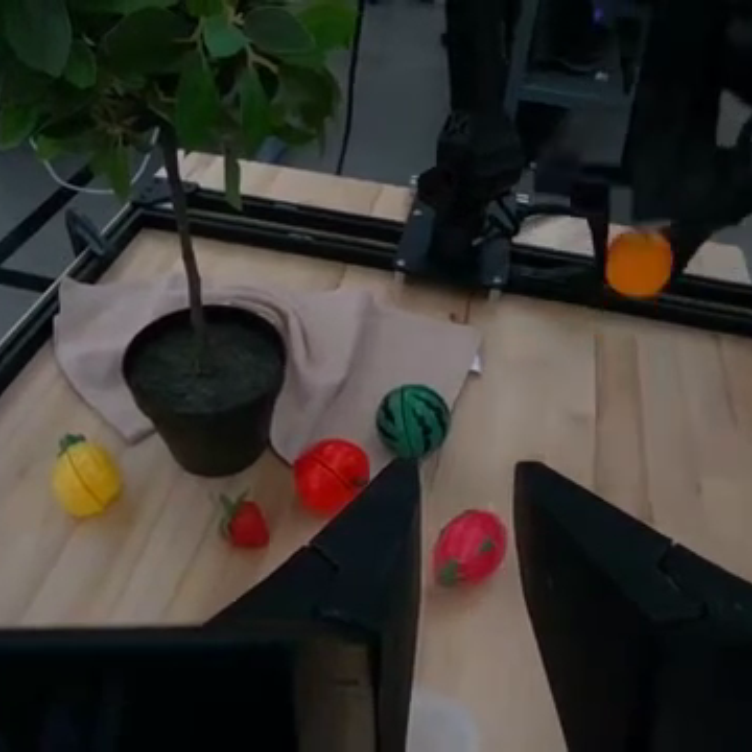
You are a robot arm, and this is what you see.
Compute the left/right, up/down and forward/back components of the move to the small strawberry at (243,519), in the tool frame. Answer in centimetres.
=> left: 13.3, then down: 21.0, then forward: 33.9
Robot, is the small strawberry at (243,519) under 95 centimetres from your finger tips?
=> Yes.
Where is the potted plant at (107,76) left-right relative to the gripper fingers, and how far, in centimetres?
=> left: 13.7
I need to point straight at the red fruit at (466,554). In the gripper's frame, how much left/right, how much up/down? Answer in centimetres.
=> right: 3.0, then down: 22.1
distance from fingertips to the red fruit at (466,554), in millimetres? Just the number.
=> 383
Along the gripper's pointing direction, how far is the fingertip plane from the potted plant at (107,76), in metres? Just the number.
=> 0.213
